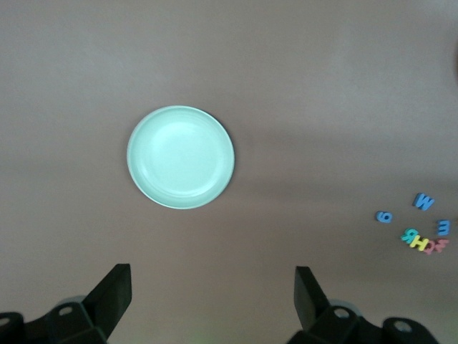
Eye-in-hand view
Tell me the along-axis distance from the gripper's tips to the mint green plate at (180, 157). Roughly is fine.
Around 39 centimetres forward.
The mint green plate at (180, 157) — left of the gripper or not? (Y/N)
Y
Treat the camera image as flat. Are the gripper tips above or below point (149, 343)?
The gripper tips appear above point (149, 343) in the camera image.
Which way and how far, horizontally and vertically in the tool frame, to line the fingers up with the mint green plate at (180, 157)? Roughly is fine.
Shift 9 centimetres left and 6 centimetres up.
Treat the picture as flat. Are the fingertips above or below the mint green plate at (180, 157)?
In the picture, the fingertips are below the mint green plate at (180, 157).
